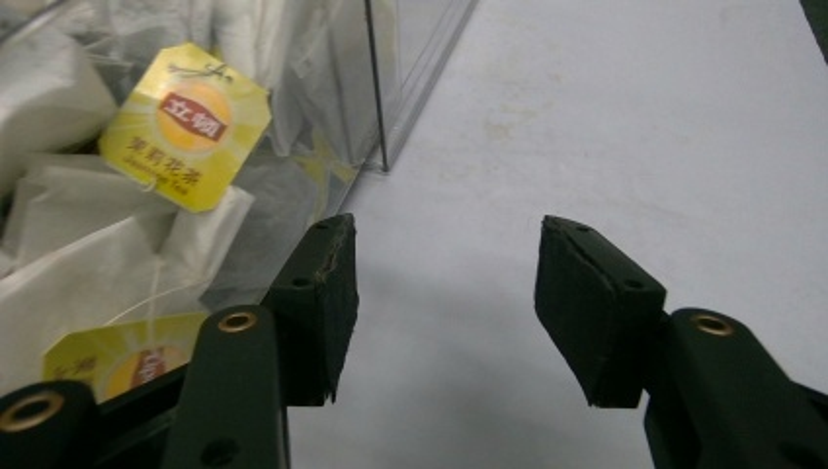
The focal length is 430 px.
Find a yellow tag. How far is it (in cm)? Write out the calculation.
Location: (180, 139)
Opposite edges: (148, 186), (226, 66)
Span in the image = sqrt((226 - 148)^2 + (186 - 66)^2) = 143 px
Real span: about 3.2 cm
Distance from the camera = focal length * real span / span in the image = 430 * 3.2 / 143 = 9.6 cm
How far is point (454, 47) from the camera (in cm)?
22.6
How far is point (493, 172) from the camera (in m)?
0.17
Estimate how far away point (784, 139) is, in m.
0.18
